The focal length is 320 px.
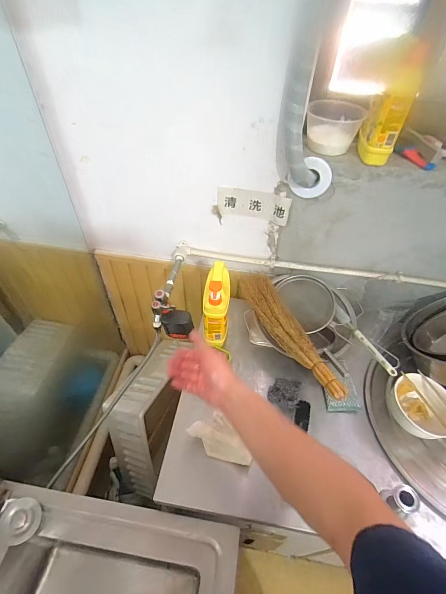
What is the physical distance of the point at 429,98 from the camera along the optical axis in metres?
0.74

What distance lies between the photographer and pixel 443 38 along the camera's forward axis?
0.64 m

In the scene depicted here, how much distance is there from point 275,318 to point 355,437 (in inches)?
13.59

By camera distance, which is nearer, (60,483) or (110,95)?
(110,95)

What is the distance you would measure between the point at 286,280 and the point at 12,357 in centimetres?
104.1

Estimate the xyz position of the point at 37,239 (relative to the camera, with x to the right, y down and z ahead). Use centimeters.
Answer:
(-63.7, -19.6, 109.2)

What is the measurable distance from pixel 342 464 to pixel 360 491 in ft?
0.11

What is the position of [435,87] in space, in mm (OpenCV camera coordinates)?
(482, -473, 719)

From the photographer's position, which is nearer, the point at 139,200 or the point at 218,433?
the point at 218,433

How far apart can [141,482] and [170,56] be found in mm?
1275

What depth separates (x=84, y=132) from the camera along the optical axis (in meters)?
0.80

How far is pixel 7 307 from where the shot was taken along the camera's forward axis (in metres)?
1.45

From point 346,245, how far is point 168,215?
53.1 cm

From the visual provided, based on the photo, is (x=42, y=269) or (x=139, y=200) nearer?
(x=139, y=200)

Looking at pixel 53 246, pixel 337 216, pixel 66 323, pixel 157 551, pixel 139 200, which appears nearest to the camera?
pixel 157 551

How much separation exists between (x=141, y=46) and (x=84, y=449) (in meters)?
1.29

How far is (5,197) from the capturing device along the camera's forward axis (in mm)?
1006

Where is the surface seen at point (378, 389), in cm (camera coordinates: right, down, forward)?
(41.3, 24.7, 84.4)

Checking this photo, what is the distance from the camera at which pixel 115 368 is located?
4.773 feet

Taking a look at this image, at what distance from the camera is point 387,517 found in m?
0.36

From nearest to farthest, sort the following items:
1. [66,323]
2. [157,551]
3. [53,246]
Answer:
[157,551] → [53,246] → [66,323]

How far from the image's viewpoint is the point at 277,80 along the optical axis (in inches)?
25.47

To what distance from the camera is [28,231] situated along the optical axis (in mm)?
1078
